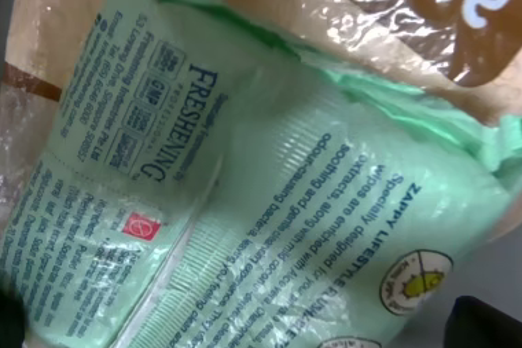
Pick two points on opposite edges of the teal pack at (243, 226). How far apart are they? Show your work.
True size ~ 6.8 cm
Edge pixels: (59, 106), (399, 328)
Size in the image = sqrt((399 - 59)**2 + (328 - 106)**2) = 406 px
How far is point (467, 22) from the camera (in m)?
0.074
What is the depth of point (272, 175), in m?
0.066
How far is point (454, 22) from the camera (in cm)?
7.4
